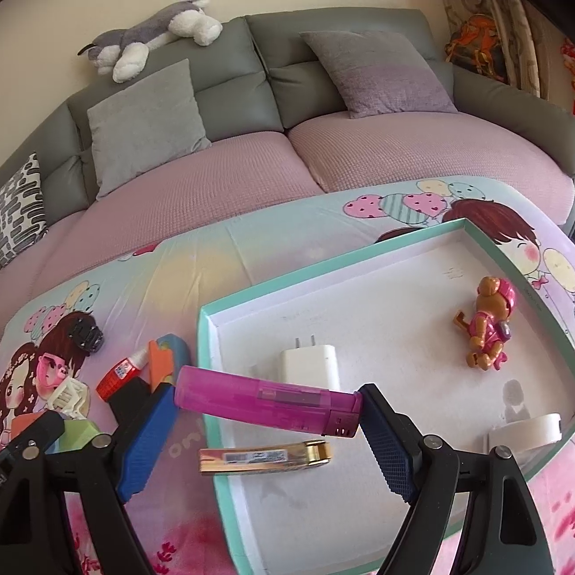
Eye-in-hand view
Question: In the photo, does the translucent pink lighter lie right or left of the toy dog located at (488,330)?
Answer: Left.

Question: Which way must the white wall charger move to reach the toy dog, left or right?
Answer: Right.

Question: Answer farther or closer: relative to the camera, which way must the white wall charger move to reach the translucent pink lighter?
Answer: Closer.

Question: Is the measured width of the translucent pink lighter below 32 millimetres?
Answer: Yes.

